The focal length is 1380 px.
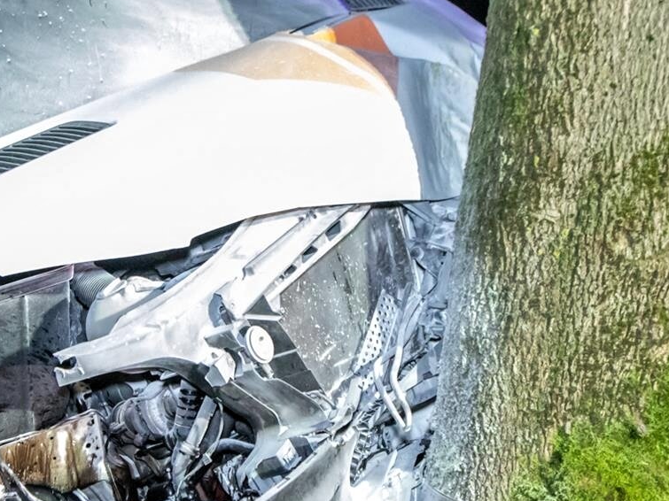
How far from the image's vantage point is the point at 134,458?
12.6 feet

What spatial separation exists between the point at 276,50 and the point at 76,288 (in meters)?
1.03

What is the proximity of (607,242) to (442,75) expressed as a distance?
1.03 metres

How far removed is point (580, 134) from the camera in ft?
12.5

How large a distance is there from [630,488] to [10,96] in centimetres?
219

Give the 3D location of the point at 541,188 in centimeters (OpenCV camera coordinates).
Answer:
(56, -17, 383)

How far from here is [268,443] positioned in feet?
11.9

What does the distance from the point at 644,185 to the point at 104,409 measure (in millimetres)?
1611

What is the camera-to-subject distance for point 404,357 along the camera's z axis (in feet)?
14.1

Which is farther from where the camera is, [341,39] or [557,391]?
[341,39]

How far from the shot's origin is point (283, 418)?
12.0ft

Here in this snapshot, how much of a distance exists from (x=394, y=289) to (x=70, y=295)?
1.00m

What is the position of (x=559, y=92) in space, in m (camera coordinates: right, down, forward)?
(0.60, -0.42, 3.81)

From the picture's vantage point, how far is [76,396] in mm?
3836

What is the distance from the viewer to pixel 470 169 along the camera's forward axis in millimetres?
4028

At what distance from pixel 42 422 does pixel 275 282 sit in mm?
758

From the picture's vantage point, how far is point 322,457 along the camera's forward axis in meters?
3.58

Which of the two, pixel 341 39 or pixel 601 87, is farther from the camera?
pixel 341 39

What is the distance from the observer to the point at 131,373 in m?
3.78

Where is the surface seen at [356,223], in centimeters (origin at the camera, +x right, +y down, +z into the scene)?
(6, -8, 405)
